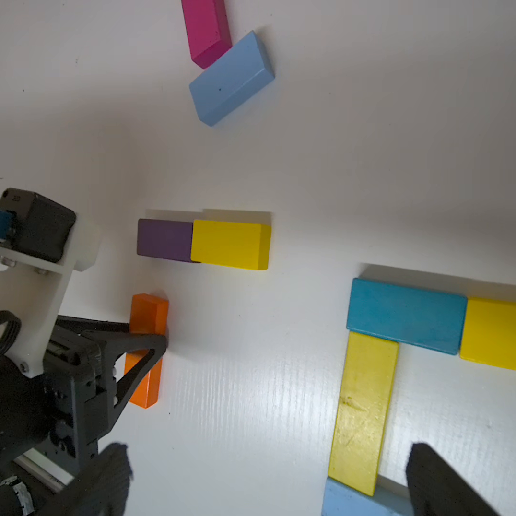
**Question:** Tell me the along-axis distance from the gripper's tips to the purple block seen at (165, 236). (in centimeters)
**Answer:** 18.3 centimeters.

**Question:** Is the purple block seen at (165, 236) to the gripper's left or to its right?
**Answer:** I'm going with left.

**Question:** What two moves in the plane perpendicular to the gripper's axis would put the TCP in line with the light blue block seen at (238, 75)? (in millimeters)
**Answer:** You'd move 19 millimeters to the left and 109 millimeters up.

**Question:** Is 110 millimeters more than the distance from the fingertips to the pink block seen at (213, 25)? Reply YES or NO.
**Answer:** NO

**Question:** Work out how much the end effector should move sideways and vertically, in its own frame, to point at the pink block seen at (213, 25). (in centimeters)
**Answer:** The sideways and vertical offset from the gripper's axis to the pink block seen at (213, 25) is 3.8 centimeters to the left and 13.9 centimeters up.

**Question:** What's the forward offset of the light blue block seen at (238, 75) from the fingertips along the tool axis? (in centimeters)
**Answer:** 19.4 centimeters more.

